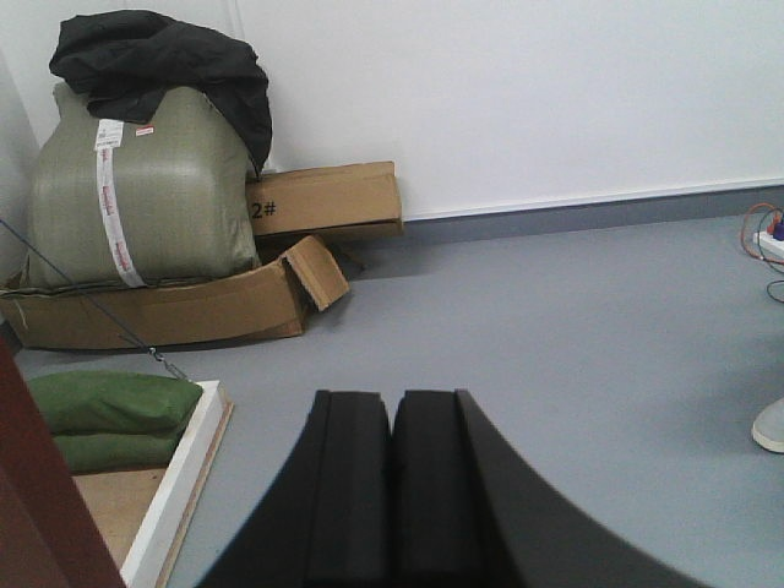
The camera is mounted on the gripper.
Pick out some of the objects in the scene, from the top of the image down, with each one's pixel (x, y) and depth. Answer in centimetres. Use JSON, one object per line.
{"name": "black jacket", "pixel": [126, 61], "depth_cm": 171.2}
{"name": "large green bag", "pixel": [179, 178], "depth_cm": 166.2}
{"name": "cardboard box", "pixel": [355, 201], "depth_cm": 192.0}
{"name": "cardboard box", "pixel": [273, 299], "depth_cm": 176.1}
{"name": "green sandbag", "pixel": [83, 402], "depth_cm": 135.3}
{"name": "green sandbag", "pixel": [93, 452], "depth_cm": 137.0}

